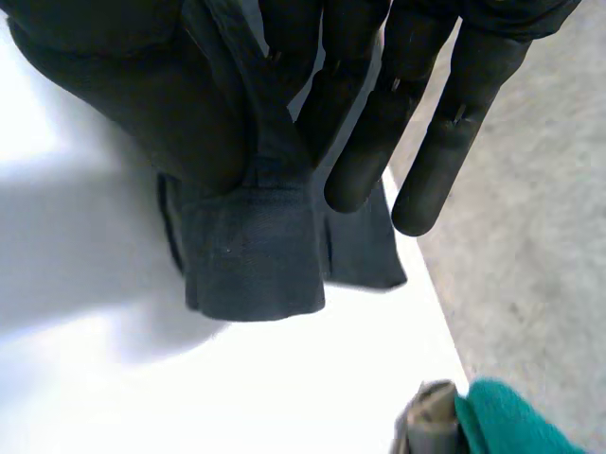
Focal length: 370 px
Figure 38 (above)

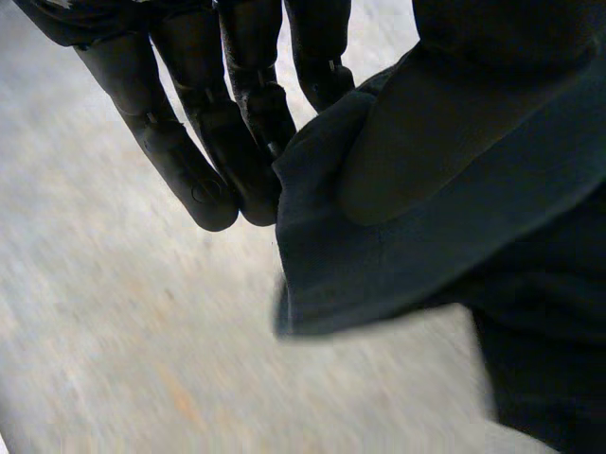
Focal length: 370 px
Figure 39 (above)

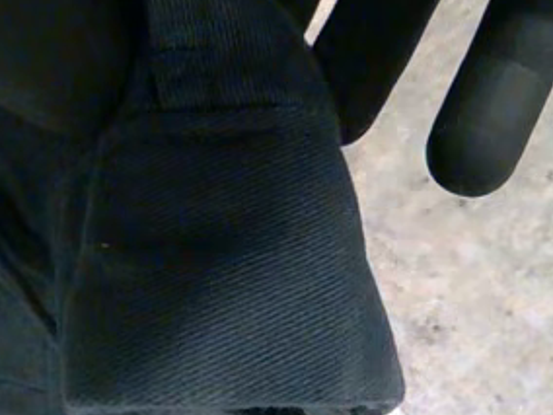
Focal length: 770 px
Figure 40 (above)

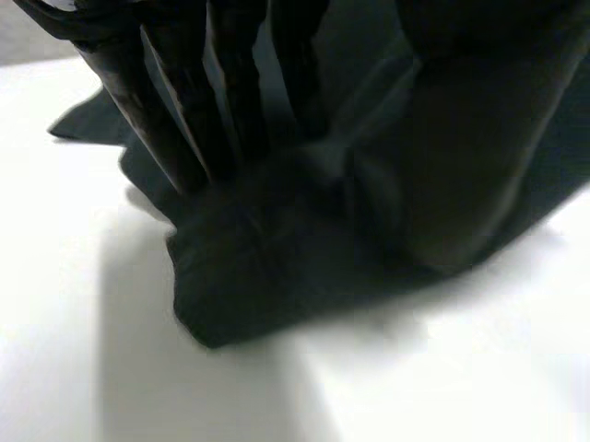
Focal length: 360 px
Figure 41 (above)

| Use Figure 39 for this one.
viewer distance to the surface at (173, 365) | 57 centimetres. |
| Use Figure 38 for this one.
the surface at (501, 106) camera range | 54 centimetres. |
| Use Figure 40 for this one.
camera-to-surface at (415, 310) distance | 71 centimetres. |
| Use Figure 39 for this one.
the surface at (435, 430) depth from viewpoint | 49 centimetres. |
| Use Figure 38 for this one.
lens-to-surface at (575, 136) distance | 49 centimetres. |
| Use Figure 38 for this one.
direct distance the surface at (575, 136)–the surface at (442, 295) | 29 centimetres. |
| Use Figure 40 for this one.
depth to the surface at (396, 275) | 72 centimetres. |
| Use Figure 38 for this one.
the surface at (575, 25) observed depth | 49 centimetres. |
